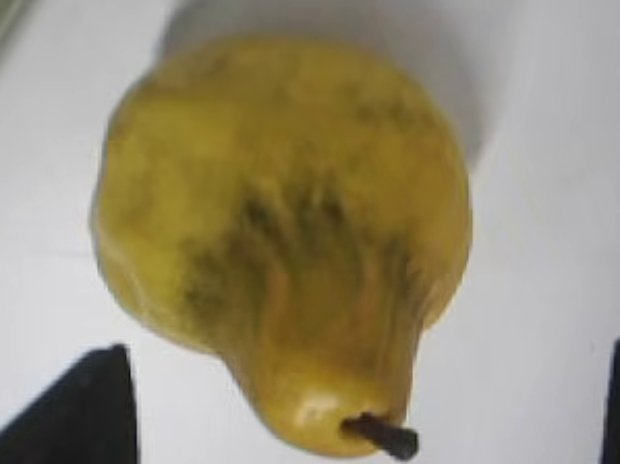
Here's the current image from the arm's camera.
point <92, 40> depth beyond the pear at <278, 228> ... 5 cm
sensor-to-point <596, 206> distance ... 23 cm
camera depth of point <330, 204> ... 18 cm
point <152, 27> distance from lens ... 22 cm
point <596, 206> ↔ the pear at <278, 228> distance ... 9 cm
distance from camera to point <9, 46> ... 22 cm
